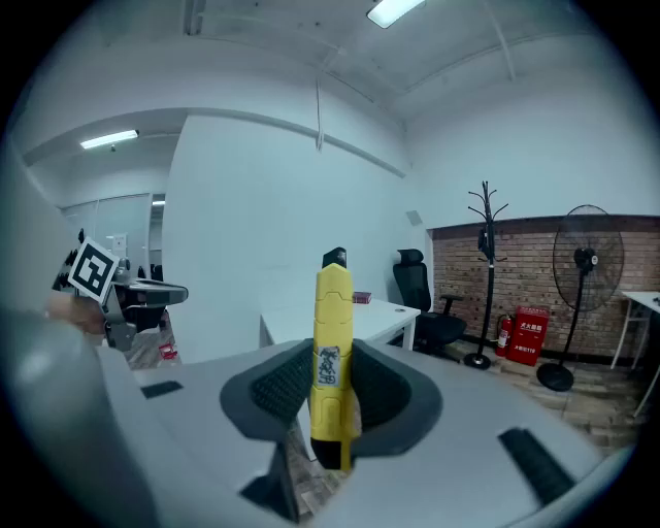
What's the range from the camera to the white table at (360,320) (inches)?
32.2

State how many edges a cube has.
Twelve edges

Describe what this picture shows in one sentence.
A gripper holds up a yellow and black tool in a white-walled room with a desk, an office chair, a coat stand, a standing fan and a red fire extinguisher box by a brick-patterned wall.

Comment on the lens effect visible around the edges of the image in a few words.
Fisheye distortion with dark corners

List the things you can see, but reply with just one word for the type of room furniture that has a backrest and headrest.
Chair

